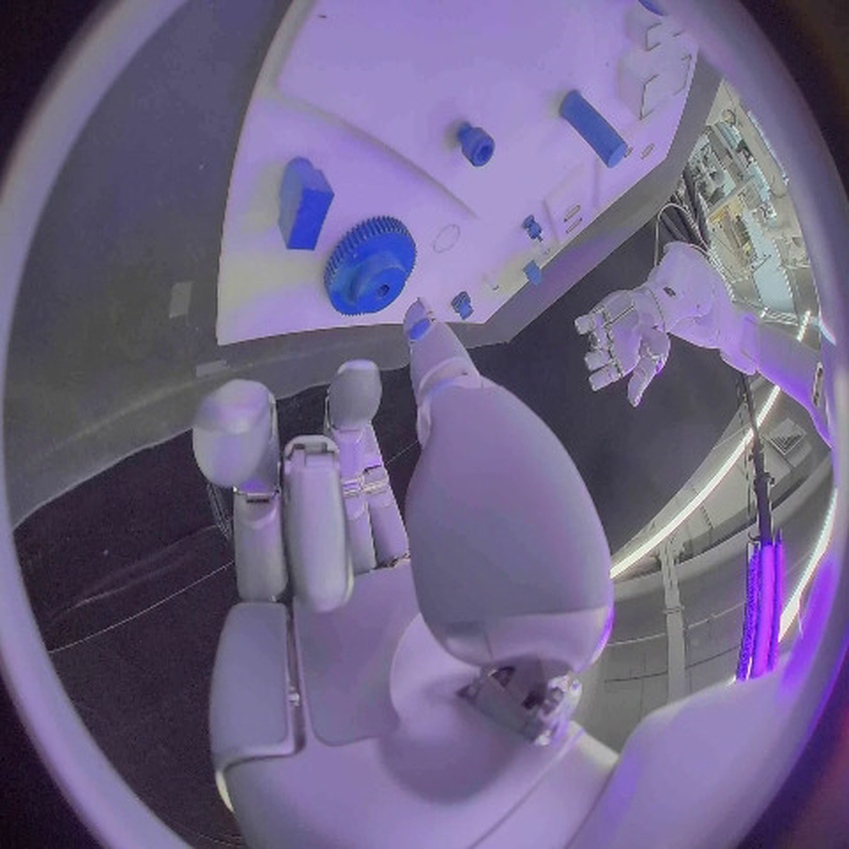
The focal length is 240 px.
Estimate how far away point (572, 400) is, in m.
0.880
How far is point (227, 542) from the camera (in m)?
0.472
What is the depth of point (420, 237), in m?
0.142
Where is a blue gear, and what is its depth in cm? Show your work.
Position in the image: (372, 264)
Edge pixels: (332, 304), (406, 230)
Size in pixels = √((406 - 332)² + (304 - 230)²) = 105 px
Actual size ≈ 5.5 cm
Distance from the camera = focal length · actual size / size in pixels = 240 · 5.5 / 105 = 12.6 cm
